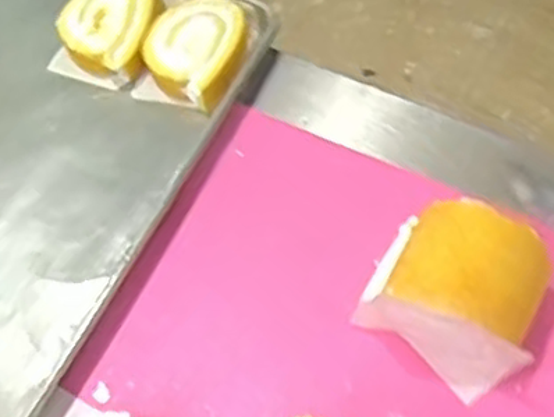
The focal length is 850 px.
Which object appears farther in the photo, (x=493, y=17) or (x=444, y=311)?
(x=493, y=17)

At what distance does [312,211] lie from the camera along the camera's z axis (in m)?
0.73

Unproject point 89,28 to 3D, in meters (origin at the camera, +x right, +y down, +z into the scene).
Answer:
(-0.176, -0.169, 0.801)

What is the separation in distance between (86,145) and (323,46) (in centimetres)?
98.4

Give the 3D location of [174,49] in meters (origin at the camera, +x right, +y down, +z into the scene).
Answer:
(-0.095, -0.147, 0.787)

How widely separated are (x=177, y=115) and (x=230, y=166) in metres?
0.08

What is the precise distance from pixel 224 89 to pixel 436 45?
97.7 centimetres

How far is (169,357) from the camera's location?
0.68 meters

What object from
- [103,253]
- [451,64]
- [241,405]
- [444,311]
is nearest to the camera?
[444,311]

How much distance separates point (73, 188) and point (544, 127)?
3.460 ft

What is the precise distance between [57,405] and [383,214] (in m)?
0.31

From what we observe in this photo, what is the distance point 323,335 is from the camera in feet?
2.20

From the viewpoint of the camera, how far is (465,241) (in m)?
0.62

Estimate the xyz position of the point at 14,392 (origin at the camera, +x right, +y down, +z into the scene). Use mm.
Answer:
(-213, 149, 684)

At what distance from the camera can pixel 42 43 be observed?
2.758 feet

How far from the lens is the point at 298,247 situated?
2.335ft

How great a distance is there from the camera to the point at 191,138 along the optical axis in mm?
766

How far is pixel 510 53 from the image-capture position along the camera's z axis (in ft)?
5.38

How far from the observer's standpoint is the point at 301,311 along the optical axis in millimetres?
682

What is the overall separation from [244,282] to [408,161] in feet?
0.60

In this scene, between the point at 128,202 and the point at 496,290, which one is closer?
the point at 496,290

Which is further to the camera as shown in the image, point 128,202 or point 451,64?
point 451,64

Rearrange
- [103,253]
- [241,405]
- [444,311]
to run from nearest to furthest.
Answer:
[444,311]
[241,405]
[103,253]
